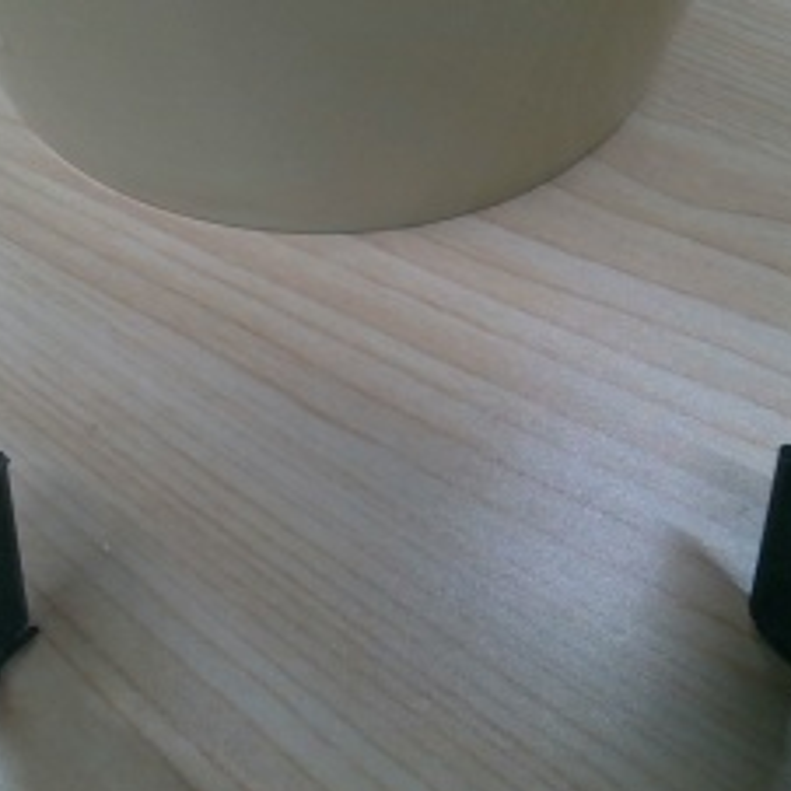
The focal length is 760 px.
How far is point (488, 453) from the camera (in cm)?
10.7
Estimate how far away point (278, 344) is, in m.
0.115
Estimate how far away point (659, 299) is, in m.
0.119
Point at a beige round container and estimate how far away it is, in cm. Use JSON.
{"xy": [281, 113], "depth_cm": 10.3}
